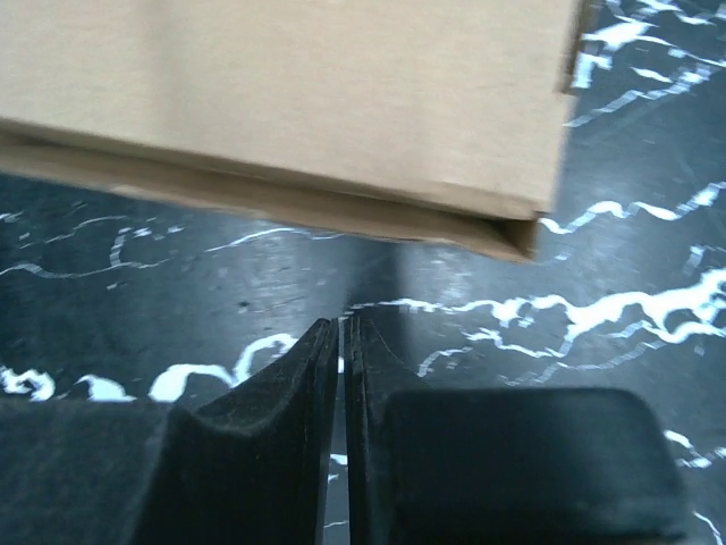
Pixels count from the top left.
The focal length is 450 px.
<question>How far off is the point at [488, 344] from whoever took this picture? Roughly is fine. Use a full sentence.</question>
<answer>The z-distance from the camera to the point at [488, 344] is 7 in.</answer>
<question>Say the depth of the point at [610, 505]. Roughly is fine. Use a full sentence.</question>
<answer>Measured from the camera, the point at [610, 505] is 1 in away.</answer>
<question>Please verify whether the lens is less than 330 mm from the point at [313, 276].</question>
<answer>Yes.</answer>
